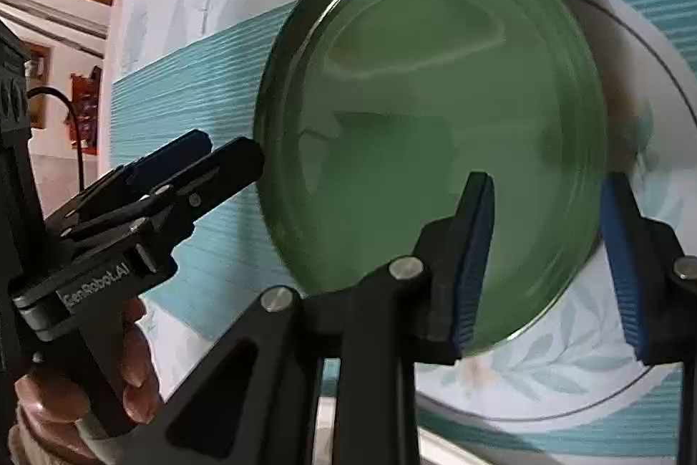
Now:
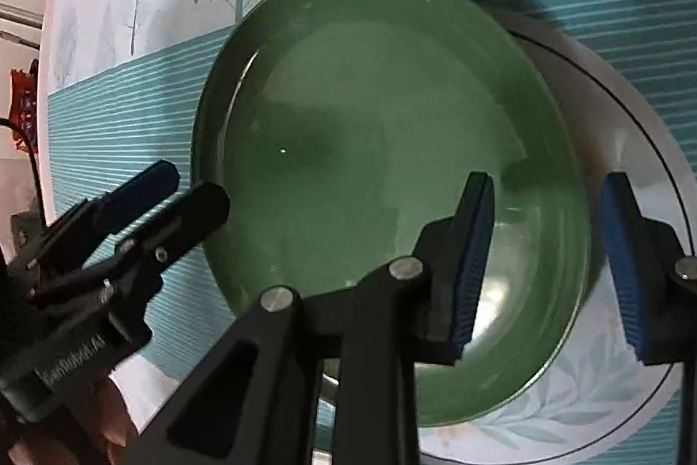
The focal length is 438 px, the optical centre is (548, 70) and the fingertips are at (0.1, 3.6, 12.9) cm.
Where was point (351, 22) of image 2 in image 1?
out of view
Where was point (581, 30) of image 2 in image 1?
out of view
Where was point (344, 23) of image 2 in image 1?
out of view
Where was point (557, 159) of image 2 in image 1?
[587, 99]
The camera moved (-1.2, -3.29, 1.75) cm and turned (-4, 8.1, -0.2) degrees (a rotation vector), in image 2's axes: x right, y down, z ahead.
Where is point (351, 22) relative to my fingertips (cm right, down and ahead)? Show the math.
Match in image 1: out of view, so can't triangulate
Depth by eye ≈ 15.1 cm
Right of the camera ≈ -7.3 cm
Down from the camera ≈ -1.8 cm
Offset = (right, down, depth) - fingertips = (-7.3, -1.8, 15.1) - (0.1, 3.6, 12.9) = (-7.4, -5.4, 2.2) cm
Between the fingers? no
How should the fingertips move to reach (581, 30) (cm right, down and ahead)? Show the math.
Match in image 1: out of view, so can't triangulate
Depth by eye ≈ 14.5 cm
Right of the camera = (x - centre x) × depth / focal length = (581 - 548) × 14.5 / 438 = 1.1 cm
Down from the camera = (y - centre y) × depth / focal length = (30 - 70) × 14.5 / 438 = -1.3 cm
Offset = (right, down, depth) - fingertips = (1.1, -1.3, 14.5) - (0.1, 3.6, 12.9) = (1.0, -4.9, 1.6) cm
Between the fingers? no
